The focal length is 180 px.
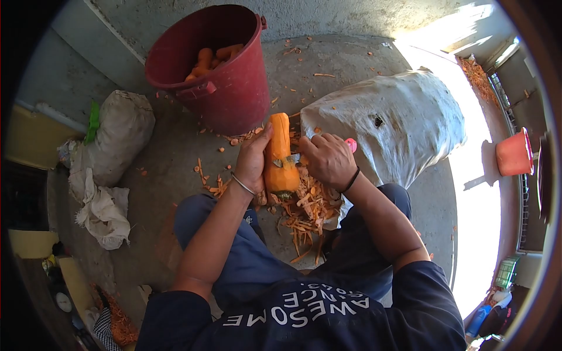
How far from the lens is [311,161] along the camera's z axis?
32.7 cm

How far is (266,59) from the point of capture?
0.943 meters

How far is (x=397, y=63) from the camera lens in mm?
857

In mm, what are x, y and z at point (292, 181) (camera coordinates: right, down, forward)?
(26, 6, 331)

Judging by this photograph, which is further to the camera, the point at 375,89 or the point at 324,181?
the point at 375,89

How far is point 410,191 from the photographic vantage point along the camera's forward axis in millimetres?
791

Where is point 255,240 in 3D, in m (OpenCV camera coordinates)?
(-0.058, 0.157, 0.437)

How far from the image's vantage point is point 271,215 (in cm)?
82.7

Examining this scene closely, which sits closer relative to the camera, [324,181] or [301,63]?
[324,181]

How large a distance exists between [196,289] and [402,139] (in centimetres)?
79.6

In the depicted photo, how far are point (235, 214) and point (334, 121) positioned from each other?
22.33 inches

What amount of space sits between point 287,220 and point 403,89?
79.1 cm

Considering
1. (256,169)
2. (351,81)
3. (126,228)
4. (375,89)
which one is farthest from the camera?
(351,81)

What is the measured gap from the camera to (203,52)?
59.7 centimetres

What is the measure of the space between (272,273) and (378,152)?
0.577 m

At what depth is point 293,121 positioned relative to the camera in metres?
0.887

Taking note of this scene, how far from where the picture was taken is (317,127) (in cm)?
75.8

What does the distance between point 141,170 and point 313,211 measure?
1.011 meters

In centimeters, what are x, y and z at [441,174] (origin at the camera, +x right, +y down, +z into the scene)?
(100.8, -2.2, 77.1)

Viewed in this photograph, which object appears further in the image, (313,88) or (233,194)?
(313,88)

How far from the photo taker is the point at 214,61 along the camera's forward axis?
0.659 m

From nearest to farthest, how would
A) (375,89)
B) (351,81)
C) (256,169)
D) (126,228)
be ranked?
(256,169), (375,89), (126,228), (351,81)

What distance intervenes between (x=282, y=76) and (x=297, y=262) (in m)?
0.993
